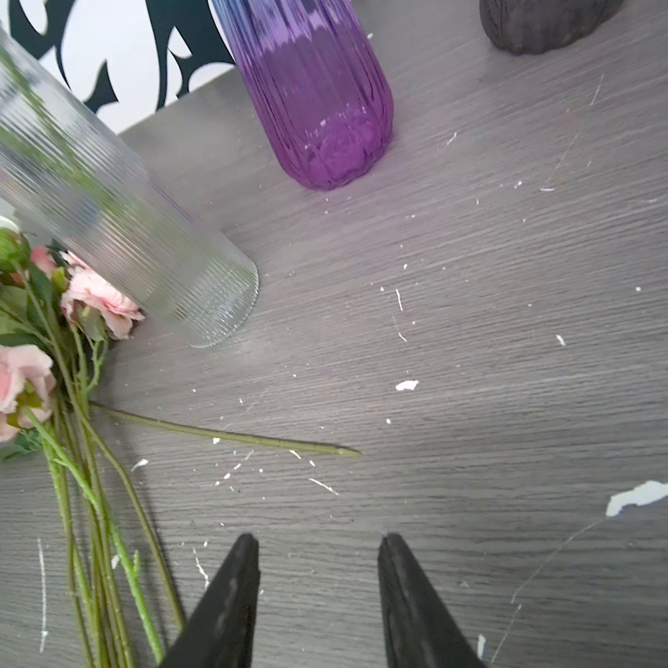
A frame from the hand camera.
Quick one: tapping the stem at column 305, row 446 to move it nearer the pink bloom at column 8, row 381. left or right side, as seen in the image?
Answer:
right
Hand placement for shoving the pink bloom at column 8, row 381 toward the gripper: right or left side of it, from the camera's view?
Answer:
left
